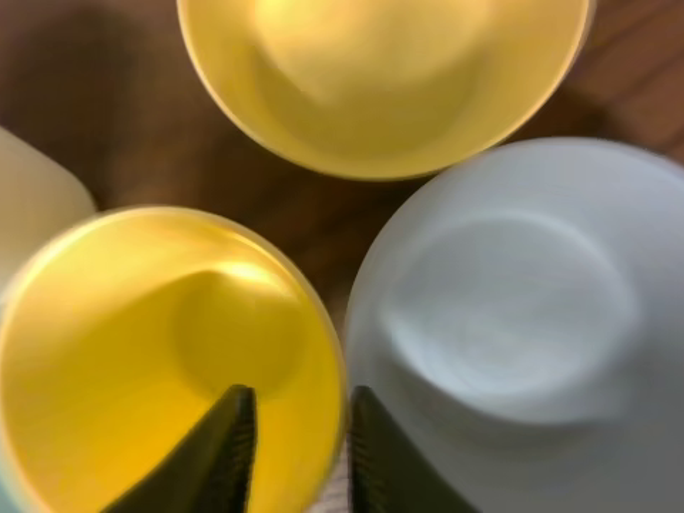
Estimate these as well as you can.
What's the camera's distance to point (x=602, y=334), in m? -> 0.176 m.
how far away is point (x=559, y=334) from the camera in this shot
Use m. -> 0.177 m.
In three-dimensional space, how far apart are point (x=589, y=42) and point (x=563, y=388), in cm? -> 13.0 cm.
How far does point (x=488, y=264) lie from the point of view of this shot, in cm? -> 17.8 cm.
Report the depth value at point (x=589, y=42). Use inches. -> 7.2 in.
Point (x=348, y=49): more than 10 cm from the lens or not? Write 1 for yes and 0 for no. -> 1
